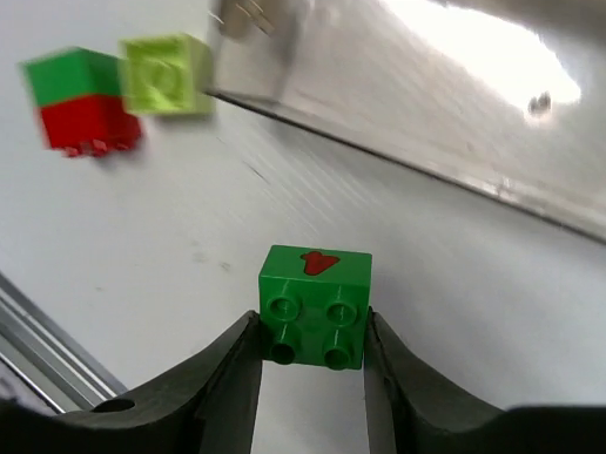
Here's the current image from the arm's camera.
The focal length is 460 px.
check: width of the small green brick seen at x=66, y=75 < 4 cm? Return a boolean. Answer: true
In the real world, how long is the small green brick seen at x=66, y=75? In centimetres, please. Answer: 3.8 cm
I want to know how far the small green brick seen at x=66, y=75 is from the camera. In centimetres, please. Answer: 20.1 cm
